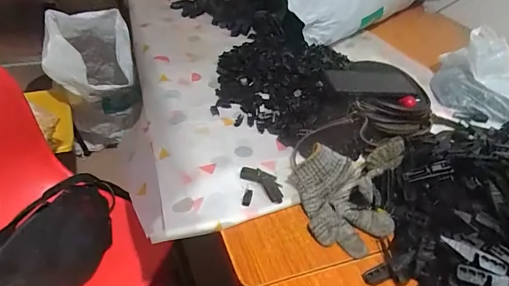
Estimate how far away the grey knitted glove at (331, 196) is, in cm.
56.2
